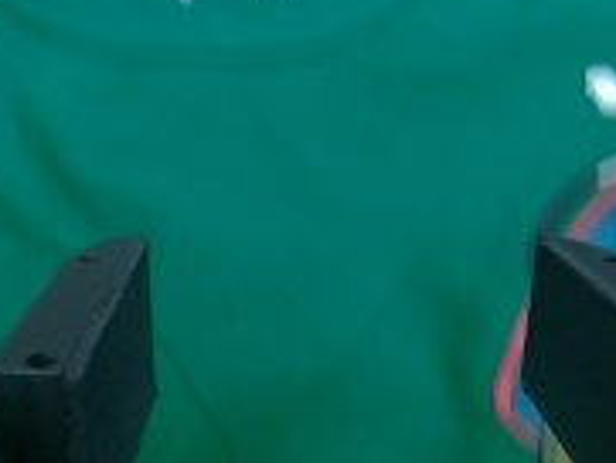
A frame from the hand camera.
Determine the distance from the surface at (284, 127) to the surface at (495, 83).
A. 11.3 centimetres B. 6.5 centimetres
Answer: B
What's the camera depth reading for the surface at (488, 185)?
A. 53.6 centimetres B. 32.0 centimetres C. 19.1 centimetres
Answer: C
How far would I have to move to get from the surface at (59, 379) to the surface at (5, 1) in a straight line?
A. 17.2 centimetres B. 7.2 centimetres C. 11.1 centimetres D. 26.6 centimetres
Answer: A
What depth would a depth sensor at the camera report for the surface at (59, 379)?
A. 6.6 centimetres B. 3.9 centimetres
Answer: A
